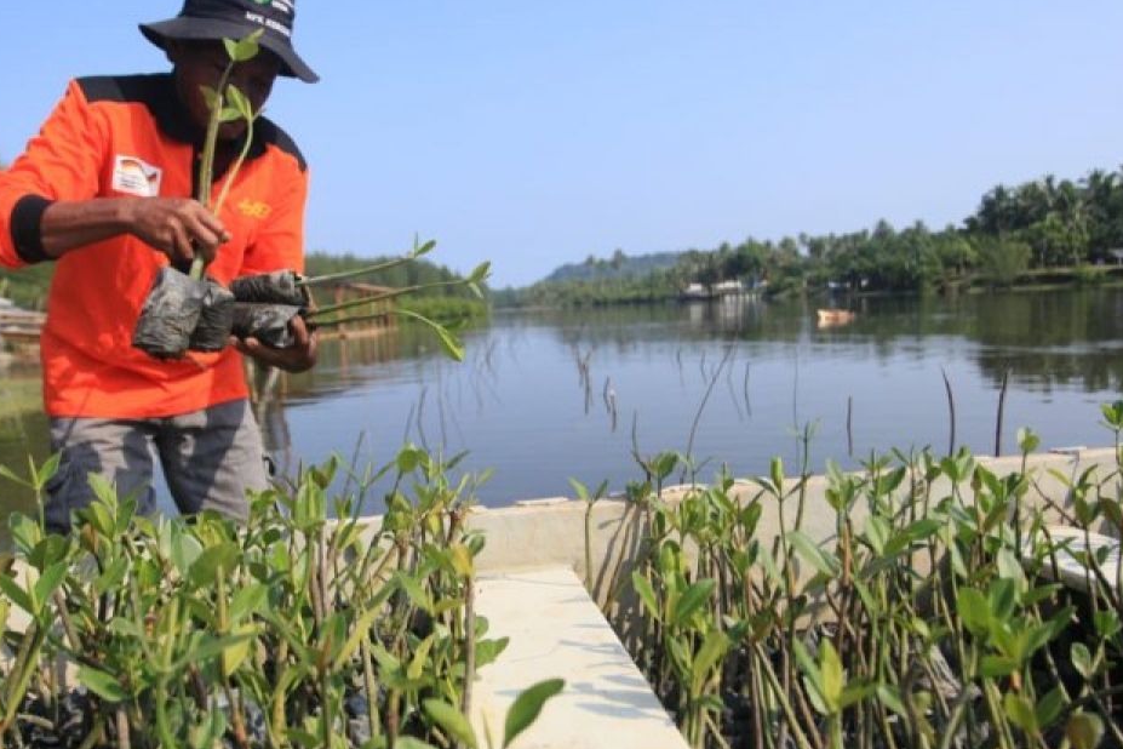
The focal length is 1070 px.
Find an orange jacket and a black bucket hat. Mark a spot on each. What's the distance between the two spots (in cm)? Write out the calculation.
Orange jacket: pixel (126, 266), depth ~ 202.8 cm
Black bucket hat: pixel (235, 11), depth ~ 195.6 cm
Offset in the image plane ~ 50.9 cm
Depth offset = 202.8 - 195.6 = 7.2 cm
Straight-line distance = sqrt(offset in the image plane**2 + depth offset**2) = sqrt(50.9**2 + 7.2**2) = 51.4 cm
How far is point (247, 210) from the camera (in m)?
2.20
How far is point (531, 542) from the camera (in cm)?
210.4
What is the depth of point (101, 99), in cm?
203.7
